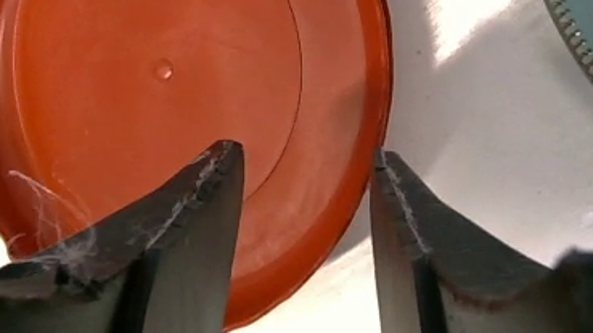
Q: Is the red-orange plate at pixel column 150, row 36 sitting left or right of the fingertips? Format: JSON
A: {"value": "left"}
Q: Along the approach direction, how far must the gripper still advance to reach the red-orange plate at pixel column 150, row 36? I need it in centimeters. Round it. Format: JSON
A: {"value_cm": 7}
